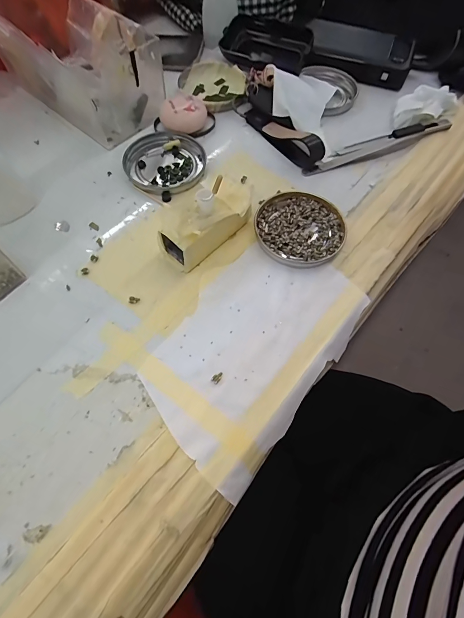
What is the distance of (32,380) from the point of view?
0.231 m

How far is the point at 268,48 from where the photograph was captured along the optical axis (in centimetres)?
40.3

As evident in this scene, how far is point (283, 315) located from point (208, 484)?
0.130m

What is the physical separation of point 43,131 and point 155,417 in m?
0.327

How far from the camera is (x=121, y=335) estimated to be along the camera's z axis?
0.809 feet

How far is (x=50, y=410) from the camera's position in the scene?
0.223m

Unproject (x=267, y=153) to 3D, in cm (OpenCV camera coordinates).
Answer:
(3.7, -16.4, 34.2)

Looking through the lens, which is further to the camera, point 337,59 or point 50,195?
point 337,59

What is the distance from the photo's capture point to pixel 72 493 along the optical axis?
0.661ft

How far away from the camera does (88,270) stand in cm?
27.1

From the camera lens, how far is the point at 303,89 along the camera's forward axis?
1.196 ft

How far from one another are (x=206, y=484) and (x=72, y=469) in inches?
3.37

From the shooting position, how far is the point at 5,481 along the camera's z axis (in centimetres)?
20.4

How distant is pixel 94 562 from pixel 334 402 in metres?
0.342

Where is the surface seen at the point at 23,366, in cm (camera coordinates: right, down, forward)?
(-15.1, 4.1, 23.6)

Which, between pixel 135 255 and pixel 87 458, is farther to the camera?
pixel 135 255

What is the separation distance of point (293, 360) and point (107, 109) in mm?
287

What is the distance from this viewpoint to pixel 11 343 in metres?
0.243

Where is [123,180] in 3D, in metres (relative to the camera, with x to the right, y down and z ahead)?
(-0.105, -0.124, 0.315)

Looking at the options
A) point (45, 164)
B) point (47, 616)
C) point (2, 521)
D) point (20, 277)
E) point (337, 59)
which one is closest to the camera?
point (47, 616)

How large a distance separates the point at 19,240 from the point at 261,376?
0.775 ft

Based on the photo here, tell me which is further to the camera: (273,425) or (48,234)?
(48,234)

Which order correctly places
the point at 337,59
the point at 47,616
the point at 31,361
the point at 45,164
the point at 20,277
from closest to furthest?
the point at 47,616 < the point at 31,361 < the point at 20,277 < the point at 45,164 < the point at 337,59
